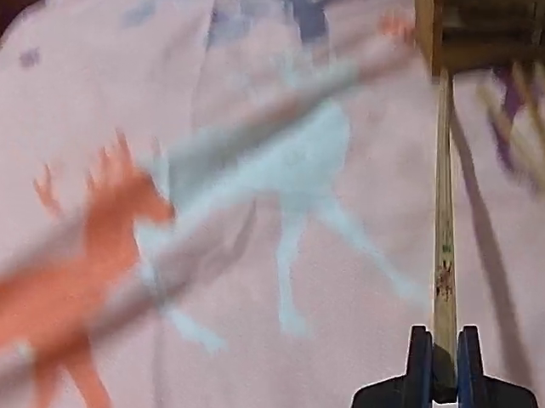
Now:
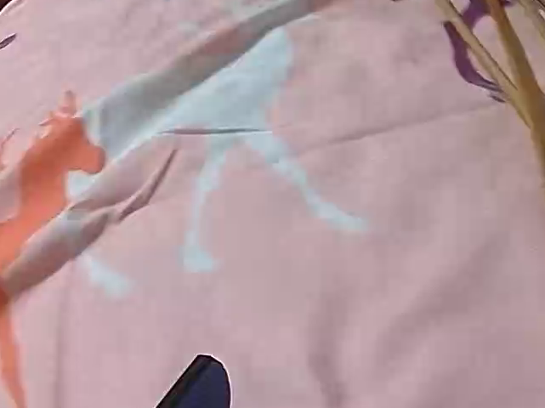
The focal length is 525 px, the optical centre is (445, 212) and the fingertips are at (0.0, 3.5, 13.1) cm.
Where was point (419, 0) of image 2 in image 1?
[462, 87]
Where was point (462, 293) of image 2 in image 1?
[523, 364]
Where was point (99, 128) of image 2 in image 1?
[168, 182]
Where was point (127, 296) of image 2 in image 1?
[224, 353]
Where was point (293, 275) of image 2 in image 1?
[384, 344]
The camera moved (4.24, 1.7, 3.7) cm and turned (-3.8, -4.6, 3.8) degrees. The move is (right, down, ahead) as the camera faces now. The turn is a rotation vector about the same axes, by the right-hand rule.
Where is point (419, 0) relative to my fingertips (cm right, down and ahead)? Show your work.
Same point in image 1: (462, 87)
Lens distortion: noticeable, but triangulation still works here
Corrected for the turn = (462, 87) rotated by (3.8, 4.6, -3.8) degrees = (495, 47)
Disparity in x = 495 - 419 = 76 px
Pixels from centre = 495 - 445 = 50 px
Depth = (focal length * move right - pixels from centre * move ahead) / disparity = (525 * 4.24 - 50 * 3.7) / 76 = (2226 - 185) / 76 = 2041 / 76 = 26.9 cm
Right of the camera: about -1.4 cm
Down from the camera: about -11.5 cm
From the fingertips = (right, down, depth) - fingertips = (-1.4, -11.5, 26.9) - (0.0, 3.5, 13.1) = (-1.4, -15.0, 13.8) cm
Between the fingers? no
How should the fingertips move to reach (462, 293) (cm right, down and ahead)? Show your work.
Same point in image 1: (523, 364)
Lens distortion: small
Corrected for the turn = (523, 364) rotated by (3.8, 4.6, -3.8) degrees = (574, 322)
Disparity in x = 574 - 462 = 112 px
Pixels from centre = 574 - 445 = 129 px
Depth = (focal length * move right - pixels from centre * move ahead) / disparity = (525 * 4.24 - 129 * 3.7) / 112 = (2226 - 477.3) / 112 = 1748.7 / 112 = 15.6 cm
Right of the camera = (x - centre x) * depth / focal length = (462 - 445) * 15.6 / 525 = 0.5 cm
Down from the camera = (y - centre y) * depth / focal length = (293 - 212) * 15.6 / 525 = 2.4 cm
From the fingertips = (right, down, depth) - fingertips = (0.5, 2.4, 15.6) - (0.0, 3.5, 13.1) = (0.5, -1.1, 2.5) cm
Between the fingers? no
